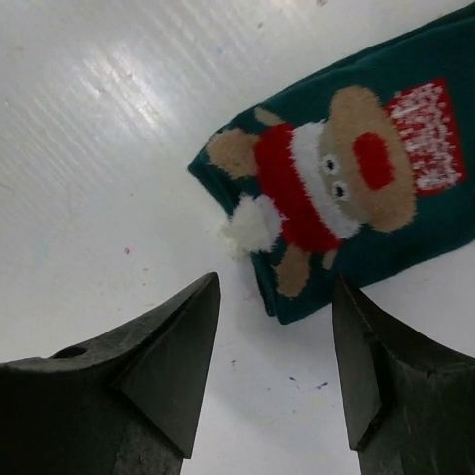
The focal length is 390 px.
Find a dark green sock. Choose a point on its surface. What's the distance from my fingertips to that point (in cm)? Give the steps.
Where the fingertips would meet: pixel (274, 283), depth ~ 14.9 cm
Dark green sock: pixel (450, 133), depth ~ 14.5 cm
Forward = object depth - fingertip depth = 14.5 - 14.9 = -0.4 cm
Right of the fingertips ~ 6.6 cm
Down from the fingertips ~ -5.7 cm
Distance = sqrt(forward**2 + right**2 + down**2) = sqrt((-0.4)**2 + 6.6**2 + (-5.7)**2) = 8.7 cm
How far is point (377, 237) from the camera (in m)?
0.159
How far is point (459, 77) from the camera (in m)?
0.138
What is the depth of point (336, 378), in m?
0.198
